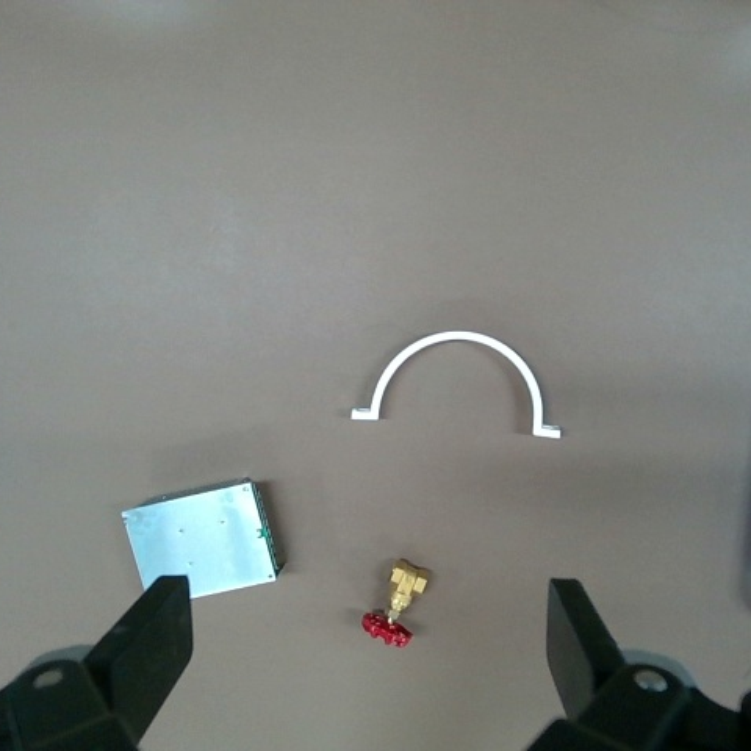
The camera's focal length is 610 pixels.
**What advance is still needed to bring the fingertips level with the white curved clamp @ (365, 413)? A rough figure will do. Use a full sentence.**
The approach-axis offset between the TCP and the white curved clamp @ (365, 413) is 41 cm.

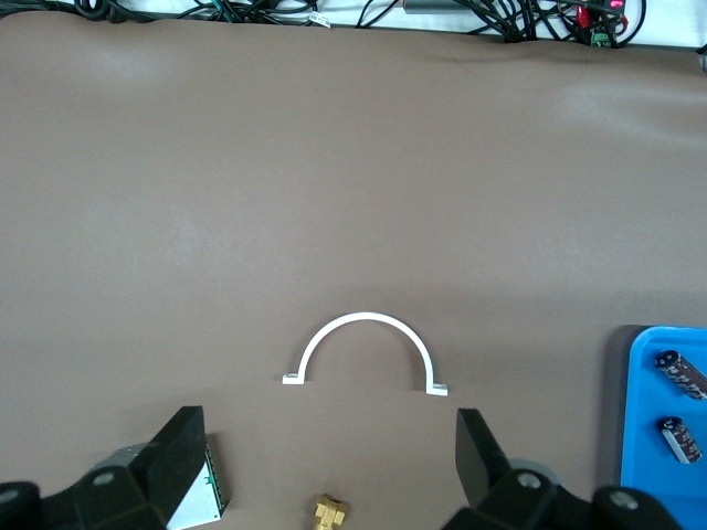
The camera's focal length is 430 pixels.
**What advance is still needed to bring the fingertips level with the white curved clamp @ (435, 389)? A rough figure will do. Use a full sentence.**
The approach-axis offset between the TCP and the white curved clamp @ (435, 389) is 34 cm.

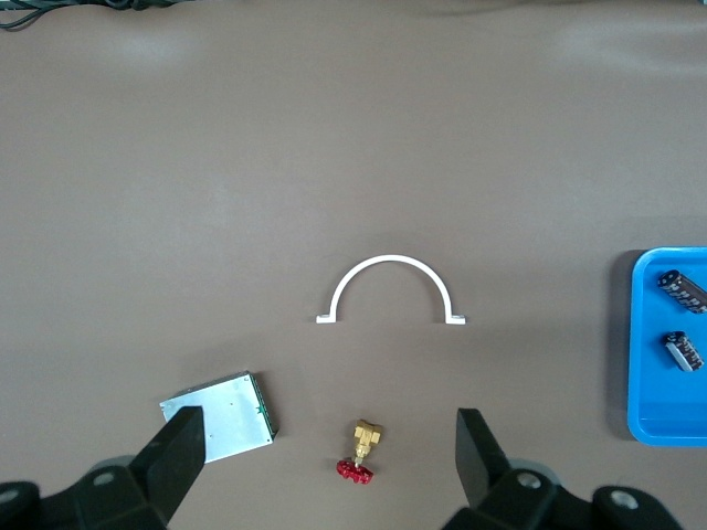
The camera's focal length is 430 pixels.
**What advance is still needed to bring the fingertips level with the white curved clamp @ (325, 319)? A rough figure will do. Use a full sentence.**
The approach-axis offset between the TCP and the white curved clamp @ (325, 319) is 41 cm.

